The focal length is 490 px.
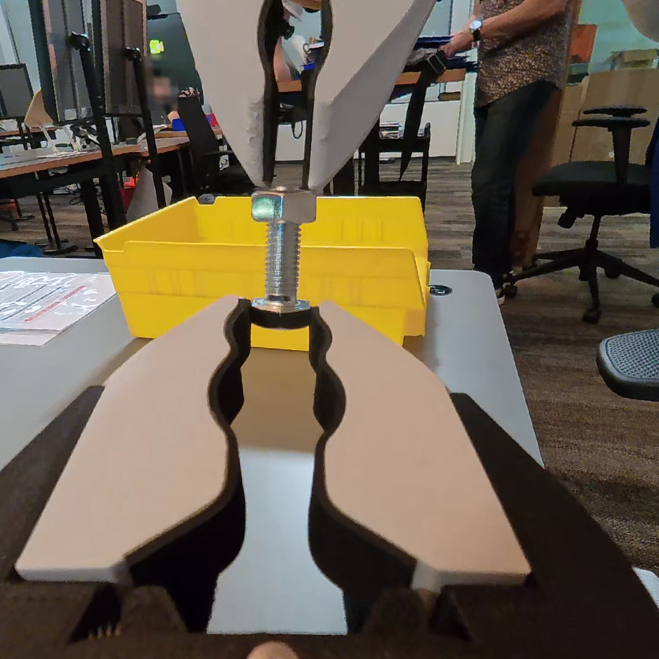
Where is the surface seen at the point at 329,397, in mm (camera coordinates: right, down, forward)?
(-1, 14, 99)

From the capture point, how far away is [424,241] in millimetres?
558

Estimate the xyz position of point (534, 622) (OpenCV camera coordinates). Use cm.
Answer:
(2.4, 3.5, 6.0)

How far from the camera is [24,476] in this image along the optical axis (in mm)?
72

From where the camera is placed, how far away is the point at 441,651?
52mm

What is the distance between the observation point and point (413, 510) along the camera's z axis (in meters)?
0.07

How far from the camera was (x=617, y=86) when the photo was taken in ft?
12.03

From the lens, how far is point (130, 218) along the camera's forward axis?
3.28 metres

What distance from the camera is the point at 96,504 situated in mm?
68

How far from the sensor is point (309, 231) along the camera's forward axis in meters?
0.58

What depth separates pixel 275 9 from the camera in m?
0.12

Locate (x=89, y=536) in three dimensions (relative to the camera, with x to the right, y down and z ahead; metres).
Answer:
(-0.034, 0.029, 0.064)
